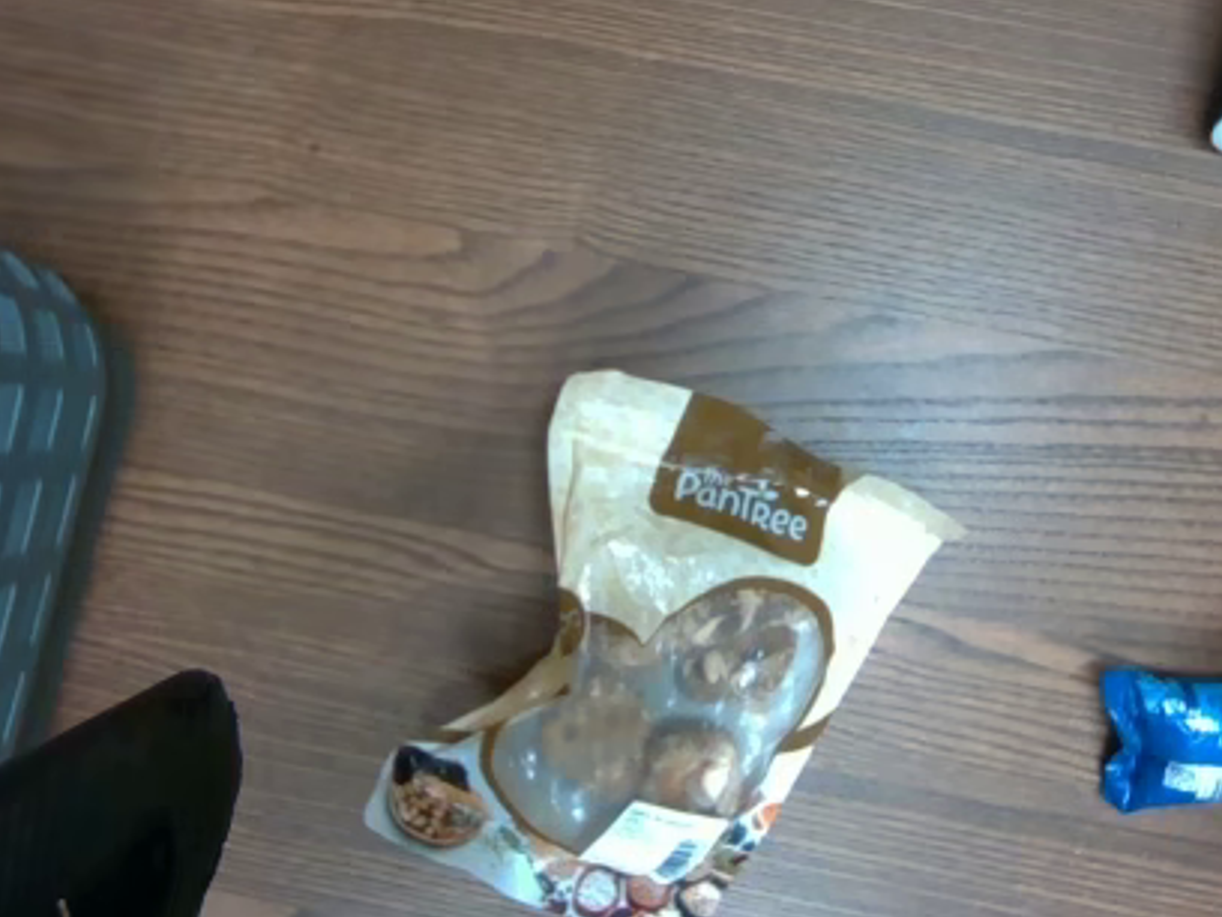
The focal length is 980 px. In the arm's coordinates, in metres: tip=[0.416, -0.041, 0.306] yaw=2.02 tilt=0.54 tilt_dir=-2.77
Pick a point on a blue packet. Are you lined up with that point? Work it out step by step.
Blue packet: at (1196, 726)
Where the gripper would land: (698, 539)
Gap right in the image ≈ 0.200 m
Gap up in the image ≈ -0.074 m
Image right, in the arm's axes = (cos(yaw), sin(yaw)) = (cos(2.02), sin(2.02)) = (-0.434, 0.901)
Image up, in the arm's axes = (-sin(yaw), cos(yaw)) = (-0.901, -0.434)
Move = gap right × image right + gap up × image up = 0.200 × (-0.434, 0.901) + (-0.074) × (-0.901, -0.434) = (-0.020, 0.212) m
Goal = tip + move = (0.416, -0.041) + (-0.020, 0.212) = (0.396, 0.171) m
Length of the move = √((-0.020)² + 0.212²) = 0.213 m
Lined up (within 0.02 m)? 0.213 ≥ 0.02, so no
